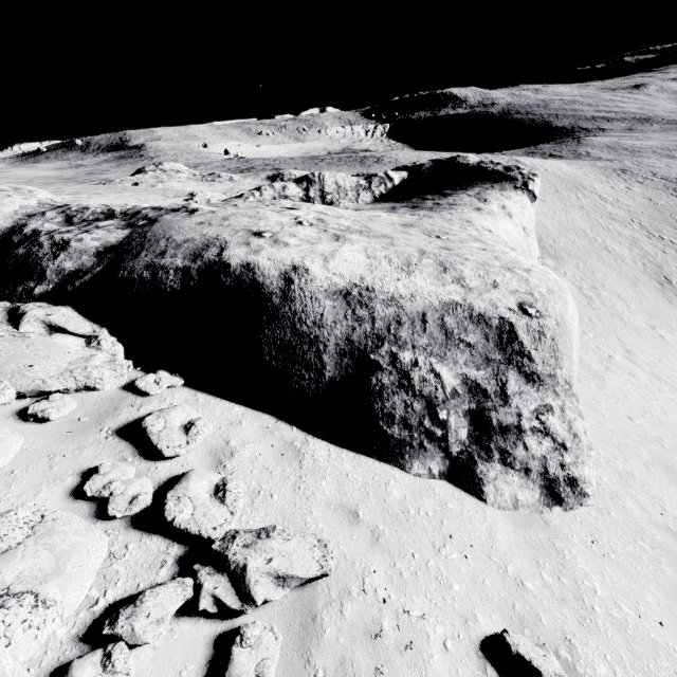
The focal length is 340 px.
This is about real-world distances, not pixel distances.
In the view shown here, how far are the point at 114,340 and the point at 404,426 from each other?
18.5ft

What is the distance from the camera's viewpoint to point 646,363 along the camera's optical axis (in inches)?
726

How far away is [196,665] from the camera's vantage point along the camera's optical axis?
3094 mm

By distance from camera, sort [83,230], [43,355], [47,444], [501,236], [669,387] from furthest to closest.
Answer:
[669,387], [501,236], [83,230], [43,355], [47,444]

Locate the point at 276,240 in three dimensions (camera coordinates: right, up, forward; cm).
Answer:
(-137, 216, 748)

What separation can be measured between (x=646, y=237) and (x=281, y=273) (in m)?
49.4

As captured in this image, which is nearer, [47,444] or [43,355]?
[47,444]

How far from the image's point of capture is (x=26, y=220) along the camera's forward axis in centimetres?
957

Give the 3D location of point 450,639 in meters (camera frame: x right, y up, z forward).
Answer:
(1.24, -3.35, 3.77)

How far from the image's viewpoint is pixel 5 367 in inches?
203

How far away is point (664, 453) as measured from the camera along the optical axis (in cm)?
913

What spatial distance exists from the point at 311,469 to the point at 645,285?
38782mm

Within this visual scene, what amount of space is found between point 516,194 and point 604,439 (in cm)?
1301

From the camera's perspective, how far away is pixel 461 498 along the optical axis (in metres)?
5.59

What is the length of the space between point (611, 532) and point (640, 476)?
2.87m

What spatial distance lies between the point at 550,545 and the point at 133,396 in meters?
7.15

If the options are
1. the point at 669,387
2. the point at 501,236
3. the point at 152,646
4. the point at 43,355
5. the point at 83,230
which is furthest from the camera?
the point at 669,387

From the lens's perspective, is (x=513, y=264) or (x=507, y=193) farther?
(x=507, y=193)

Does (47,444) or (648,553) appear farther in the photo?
(648,553)

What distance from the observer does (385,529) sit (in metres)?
4.76

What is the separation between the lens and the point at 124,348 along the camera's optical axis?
657cm

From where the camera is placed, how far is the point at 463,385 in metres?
6.33

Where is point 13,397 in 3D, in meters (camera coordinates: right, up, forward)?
(-4.86, -0.88, 5.05)
